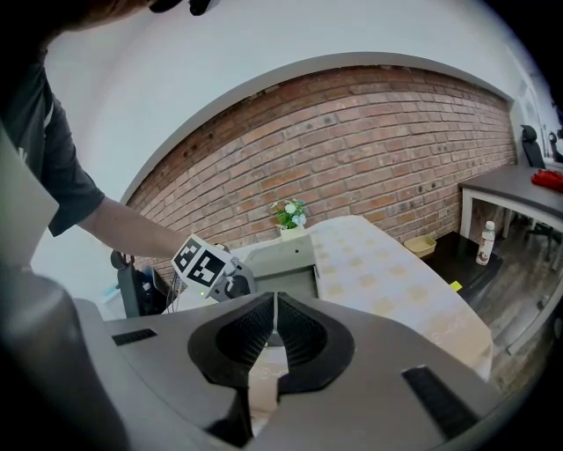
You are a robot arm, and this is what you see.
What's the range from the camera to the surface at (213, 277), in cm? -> The camera is 20.2 cm from the surface at (213, 277).
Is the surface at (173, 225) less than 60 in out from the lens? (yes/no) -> Yes.
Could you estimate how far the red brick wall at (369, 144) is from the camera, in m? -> The red brick wall at (369, 144) sits about 0.465 m away.
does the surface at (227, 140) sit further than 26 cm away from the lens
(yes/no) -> Yes.
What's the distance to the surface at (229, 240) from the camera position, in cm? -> Close to 73.2 cm.
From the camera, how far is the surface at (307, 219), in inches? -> Looks like 24.3 in.
